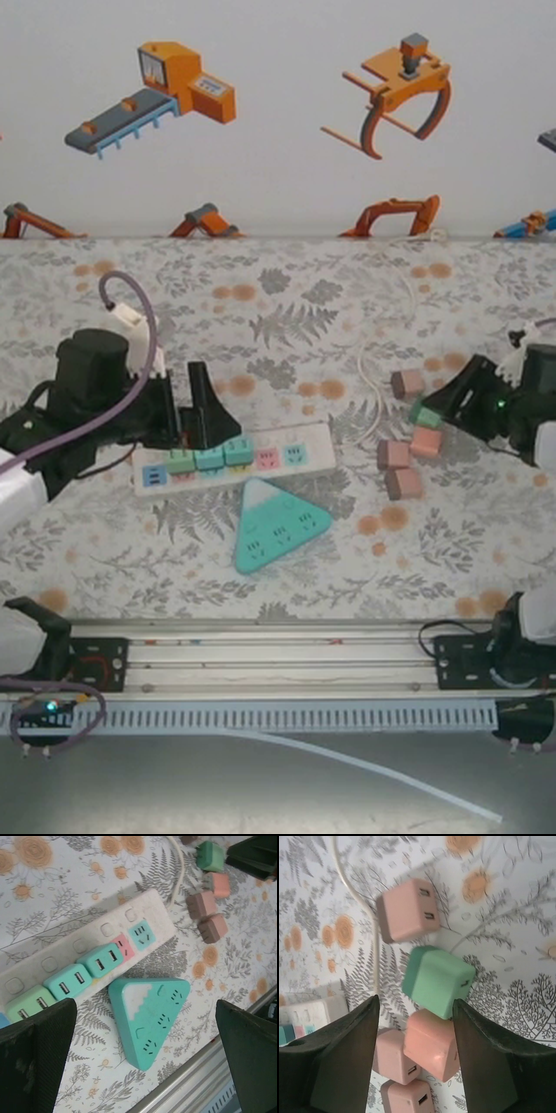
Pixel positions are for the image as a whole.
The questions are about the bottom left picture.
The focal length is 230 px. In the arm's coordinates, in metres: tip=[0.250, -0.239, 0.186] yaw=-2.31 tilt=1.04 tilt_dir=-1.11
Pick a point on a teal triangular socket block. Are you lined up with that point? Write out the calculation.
Teal triangular socket block: at (148, 1018)
Going straight down, the gripper lands at: (83, 997)
Error right in the picture ~ 0.089 m
Error up in the picture ~ -0.029 m
Picture right, in the arm's axes = (cos(yaw), sin(yaw)) = (cos(-2.31), sin(-2.31)) = (-0.674, -0.739)
Picture up, in the arm's axes = (-sin(yaw), cos(yaw)) = (0.739, -0.674)
Move = error right * picture right + error up * picture up = 0.089 * (-0.674, -0.739) + (-0.029) * (0.739, -0.674) = (-0.081, -0.046) m
New position = tip + move = (0.250, -0.239) + (-0.081, -0.046) = (0.169, -0.285) m
Length of the move = sqrt((-0.081)**2 + (-0.046)**2) = 0.093 m
Lined up (within 0.02 m)? 0.093 >= 0.02, so no
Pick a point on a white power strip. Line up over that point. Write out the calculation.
White power strip: at (85, 931)
Going straight down, the gripper lands at: (83, 997)
Error right in the picture ~ 0.000 m
Error up in the picture ~ 0.080 m
Picture right, in the arm's axes = (cos(yaw), sin(yaw)) = (cos(-2.31), sin(-2.31)) = (-0.674, -0.739)
Picture up, in the arm's axes = (-sin(yaw), cos(yaw)) = (0.739, -0.674)
Move = error right * picture right + error up * picture up = 0.000 * (-0.674, -0.739) + 0.080 * (0.739, -0.674) = (0.059, -0.054) m
New position = tip + move = (0.250, -0.239) + (0.059, -0.054) = (0.309, -0.293) m
Length of the move = sqrt(0.059**2 + (-0.054)**2) = 0.080 m
Lined up to begin with (within 0.02 m)? 0.080 >= 0.02, so no
